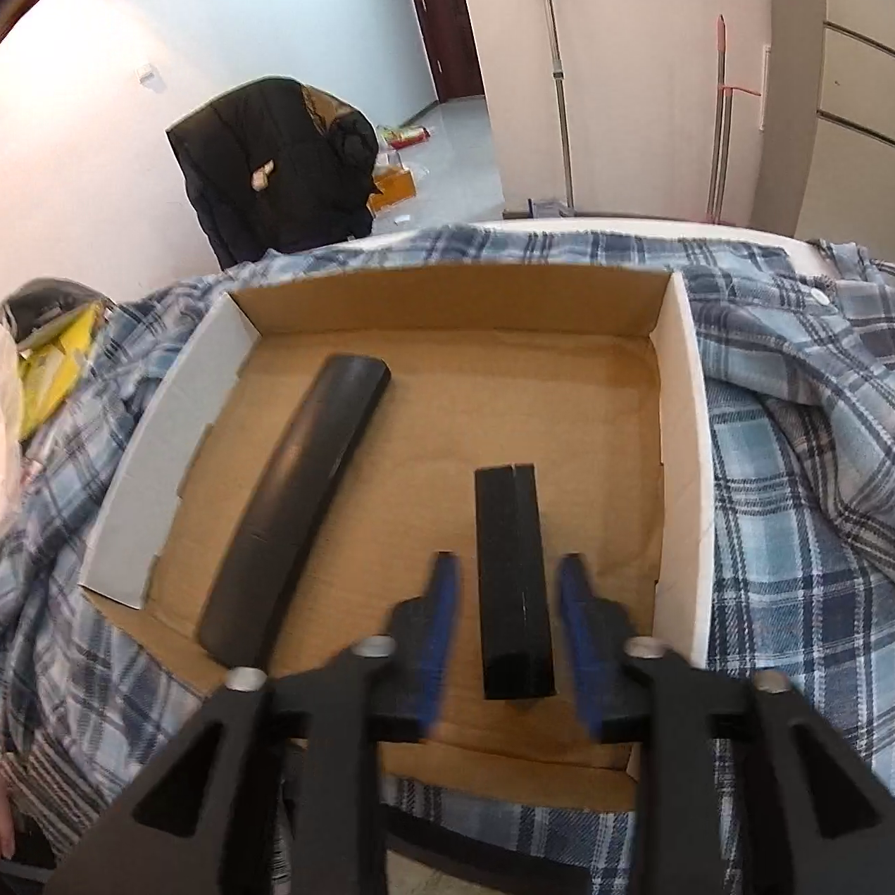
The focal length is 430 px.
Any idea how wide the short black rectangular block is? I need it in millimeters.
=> around 17 millimeters
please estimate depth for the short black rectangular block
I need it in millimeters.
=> around 110 millimeters
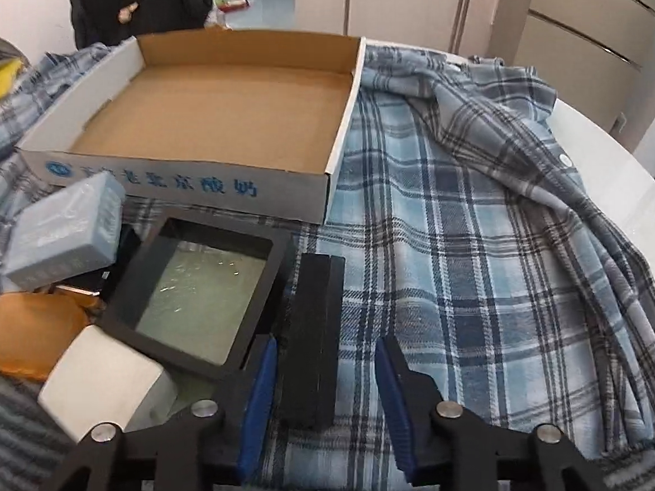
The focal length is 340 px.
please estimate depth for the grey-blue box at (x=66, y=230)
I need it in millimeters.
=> around 122 millimeters
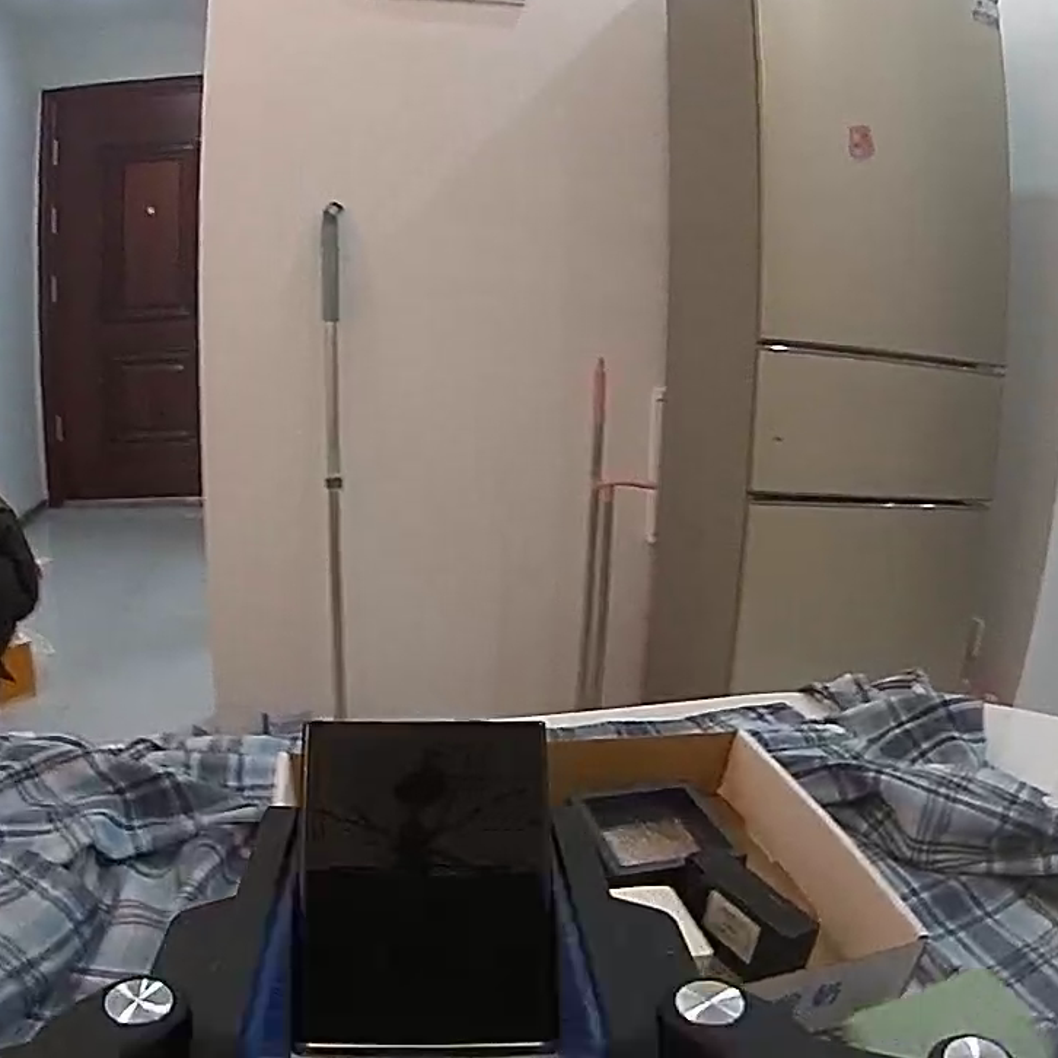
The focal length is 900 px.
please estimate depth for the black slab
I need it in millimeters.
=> around 101 millimeters
